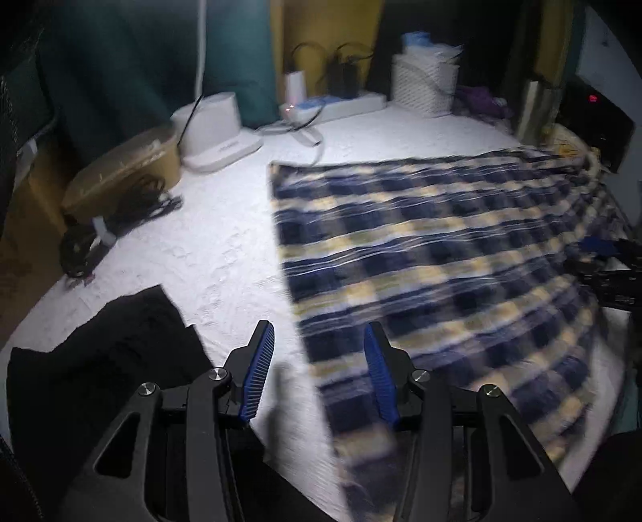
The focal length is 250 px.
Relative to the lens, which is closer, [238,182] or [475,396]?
[475,396]

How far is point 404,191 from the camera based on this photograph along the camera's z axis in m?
0.203

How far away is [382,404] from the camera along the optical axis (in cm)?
7.6

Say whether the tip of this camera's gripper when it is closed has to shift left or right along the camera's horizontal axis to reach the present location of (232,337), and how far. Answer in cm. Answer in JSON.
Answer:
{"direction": "left", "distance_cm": 5.3}

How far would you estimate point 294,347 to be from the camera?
13.9 cm

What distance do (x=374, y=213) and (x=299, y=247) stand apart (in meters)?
0.066

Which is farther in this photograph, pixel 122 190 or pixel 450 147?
pixel 450 147

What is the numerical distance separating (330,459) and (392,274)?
0.397ft

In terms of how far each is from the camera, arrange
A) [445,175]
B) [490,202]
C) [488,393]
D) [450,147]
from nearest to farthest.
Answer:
[488,393]
[490,202]
[445,175]
[450,147]

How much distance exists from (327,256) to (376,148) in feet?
0.635

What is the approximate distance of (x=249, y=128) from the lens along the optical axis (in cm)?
33.1

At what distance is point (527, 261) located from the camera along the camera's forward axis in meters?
0.152

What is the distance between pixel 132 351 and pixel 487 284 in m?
0.237

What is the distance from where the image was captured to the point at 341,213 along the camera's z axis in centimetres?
19.2

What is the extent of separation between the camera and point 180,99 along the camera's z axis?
0.796 feet

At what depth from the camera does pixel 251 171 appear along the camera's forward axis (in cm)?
25.8

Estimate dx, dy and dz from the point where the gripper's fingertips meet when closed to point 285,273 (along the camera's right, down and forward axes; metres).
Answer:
(-0.022, -0.029, 0.036)

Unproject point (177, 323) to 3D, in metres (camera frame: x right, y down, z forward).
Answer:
(-0.095, 0.039, 0.143)

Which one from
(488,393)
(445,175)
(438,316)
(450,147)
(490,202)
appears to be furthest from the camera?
(450,147)

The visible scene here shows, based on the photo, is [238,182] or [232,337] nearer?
[232,337]

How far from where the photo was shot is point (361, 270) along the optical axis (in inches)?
6.45

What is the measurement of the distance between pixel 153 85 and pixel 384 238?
34.6 cm

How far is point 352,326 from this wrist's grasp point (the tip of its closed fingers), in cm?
2.4

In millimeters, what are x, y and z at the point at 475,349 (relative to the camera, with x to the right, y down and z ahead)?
(93, 50, 119)

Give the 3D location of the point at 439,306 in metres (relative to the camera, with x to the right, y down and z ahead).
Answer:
(0.075, 0.026, 0.141)

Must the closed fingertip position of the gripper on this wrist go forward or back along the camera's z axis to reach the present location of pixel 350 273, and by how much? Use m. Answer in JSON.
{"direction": "forward", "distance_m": 0.033}

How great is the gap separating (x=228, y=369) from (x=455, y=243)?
0.174 meters
